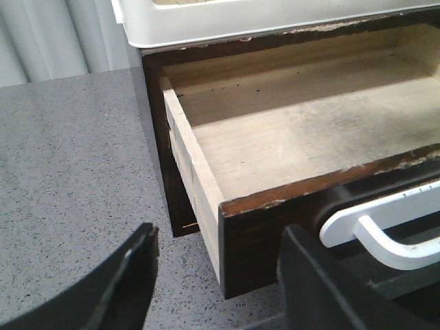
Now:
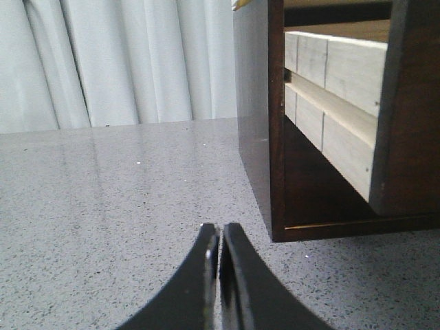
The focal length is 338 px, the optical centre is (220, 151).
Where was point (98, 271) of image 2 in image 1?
[27, 293]
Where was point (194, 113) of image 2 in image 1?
[89, 65]
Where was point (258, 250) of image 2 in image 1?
[162, 248]
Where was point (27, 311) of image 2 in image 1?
out of view
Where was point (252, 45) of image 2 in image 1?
[137, 72]
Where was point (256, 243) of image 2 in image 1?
[161, 240]
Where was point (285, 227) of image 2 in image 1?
[183, 226]
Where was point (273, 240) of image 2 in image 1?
[174, 236]
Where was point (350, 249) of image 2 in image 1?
hidden
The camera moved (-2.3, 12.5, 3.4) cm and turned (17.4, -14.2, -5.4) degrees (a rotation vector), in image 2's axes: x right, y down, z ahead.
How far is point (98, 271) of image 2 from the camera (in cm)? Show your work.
Match in image 1: (27, 293)
Lens distortion: small
With the camera's turn undone = (27, 293) rotated by (-17.4, 14.2, 5.4) degrees = (86, 391)
Disparity in y = 391 - 271 = 120 px
Pixels from centre = 391 - 151 = 240 px
Depth = (focal length × move down - pixels from centre × move ahead) / disparity = (338 × 12.5 - 240 × 3.4) / 120 = (4225 - 816) / 120 = 3409 / 120 = 28.4 cm
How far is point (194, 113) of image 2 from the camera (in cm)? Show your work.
Match in image 1: (89, 65)
Lens distortion: small
With the camera's turn undone = (89, 65) rotated by (-17.4, 14.2, 5.4) degrees = (185, 165)
Disparity in y = 165 - 113 = 52 px
Pixels from centre = 165 - 151 = 14 px
Depth = (focal length × move down - pixels from centre × move ahead) / disparity = (338 × 12.5 - 14 × 3.4) / 52 = (4225 - 47.6) / 52 = 4177.4 / 52 = 80.3 cm
